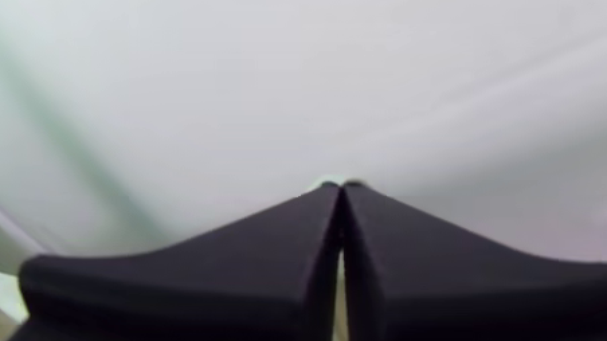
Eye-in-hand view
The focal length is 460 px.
pixel 602,160 distance to camera ... 43.9 cm
pixel 132,304 or pixel 144,101 farther away ... pixel 144,101
3D distance between pixel 372,74 and pixel 544,214 ... 27.6 cm
greater camera distance (pixel 372,74, pixel 218,89) ... pixel 218,89
pixel 544,214 depth from viewpoint ... 50.7 cm
